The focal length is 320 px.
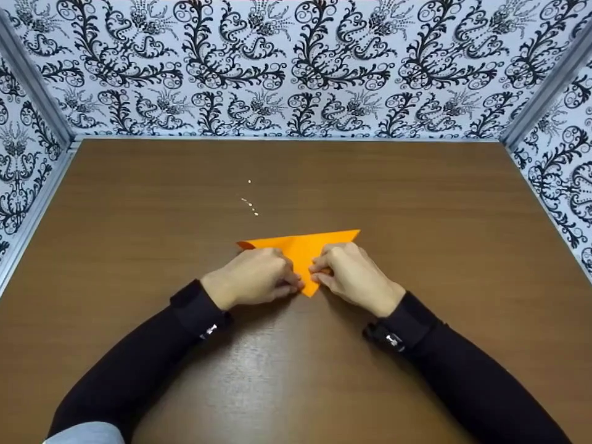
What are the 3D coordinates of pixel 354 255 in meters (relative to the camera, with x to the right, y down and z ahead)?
(0.093, 0.055, 0.535)

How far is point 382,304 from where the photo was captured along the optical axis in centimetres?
49.2

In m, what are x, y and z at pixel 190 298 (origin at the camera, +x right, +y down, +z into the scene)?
(-0.153, 0.111, 0.454)

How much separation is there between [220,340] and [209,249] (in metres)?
0.194

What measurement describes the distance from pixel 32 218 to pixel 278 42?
683 millimetres

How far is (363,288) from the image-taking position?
20.02 inches

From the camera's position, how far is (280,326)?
1.820 feet

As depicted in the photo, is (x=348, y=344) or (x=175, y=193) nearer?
(x=348, y=344)

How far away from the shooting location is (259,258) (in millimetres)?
510

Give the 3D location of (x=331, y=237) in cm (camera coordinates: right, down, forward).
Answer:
(7.2, 3.3, 67.3)

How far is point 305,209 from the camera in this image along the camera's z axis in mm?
718

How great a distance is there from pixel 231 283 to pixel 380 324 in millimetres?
238

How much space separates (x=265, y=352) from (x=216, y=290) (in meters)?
0.148

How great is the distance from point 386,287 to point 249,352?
241mm

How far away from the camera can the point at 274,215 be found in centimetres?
70.1

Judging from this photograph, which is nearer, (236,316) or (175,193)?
(236,316)

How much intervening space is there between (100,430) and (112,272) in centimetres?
32.7

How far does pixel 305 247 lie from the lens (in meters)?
0.648

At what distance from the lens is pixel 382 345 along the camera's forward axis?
542mm

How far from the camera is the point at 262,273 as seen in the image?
19.49 inches
